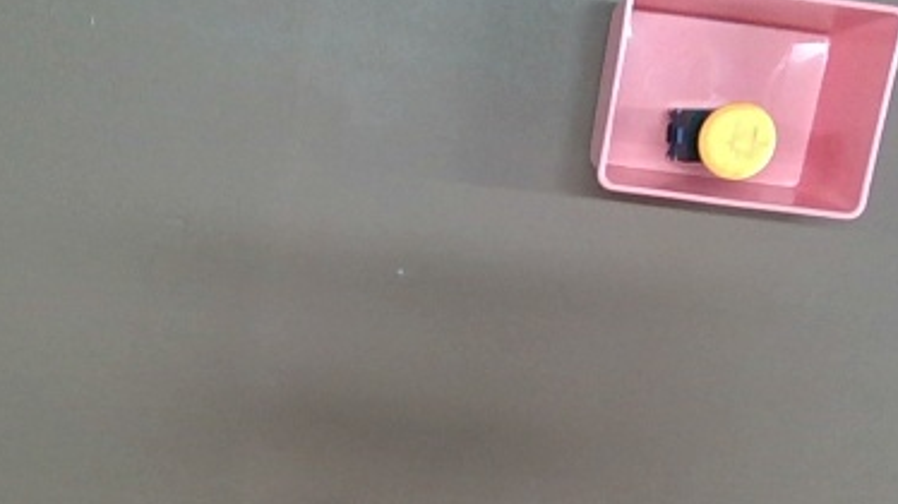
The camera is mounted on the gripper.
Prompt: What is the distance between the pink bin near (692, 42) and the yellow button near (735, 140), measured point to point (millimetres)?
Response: It's about 96 millimetres.

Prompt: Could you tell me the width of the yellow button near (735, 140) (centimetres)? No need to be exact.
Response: The yellow button near (735, 140): about 4 centimetres.

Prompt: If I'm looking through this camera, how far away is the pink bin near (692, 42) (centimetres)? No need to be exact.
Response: The pink bin near (692, 42) sits about 54 centimetres away.

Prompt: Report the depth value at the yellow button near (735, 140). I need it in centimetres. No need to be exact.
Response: Maybe 47 centimetres.

